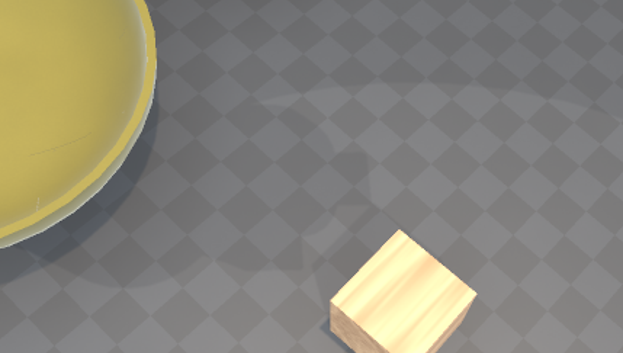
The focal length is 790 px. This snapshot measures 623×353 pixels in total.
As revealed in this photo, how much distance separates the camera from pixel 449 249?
28.8cm

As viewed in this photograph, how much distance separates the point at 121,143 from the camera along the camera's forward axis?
0.264 m

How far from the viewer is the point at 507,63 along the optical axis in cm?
32.5

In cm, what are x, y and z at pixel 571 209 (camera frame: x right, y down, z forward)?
(10.0, 1.3, 29.4)

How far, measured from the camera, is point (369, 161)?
12.01 inches

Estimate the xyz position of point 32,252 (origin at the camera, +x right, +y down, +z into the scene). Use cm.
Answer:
(-9.6, 2.7, 29.1)

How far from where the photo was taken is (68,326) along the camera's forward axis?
0.279 metres

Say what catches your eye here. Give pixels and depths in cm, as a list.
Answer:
- block [400, 310]: 24.4 cm

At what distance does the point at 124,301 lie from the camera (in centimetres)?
28.2

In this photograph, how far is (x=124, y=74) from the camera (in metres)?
0.305

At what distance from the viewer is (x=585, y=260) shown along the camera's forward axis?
284 mm

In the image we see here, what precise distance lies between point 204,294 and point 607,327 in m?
0.145
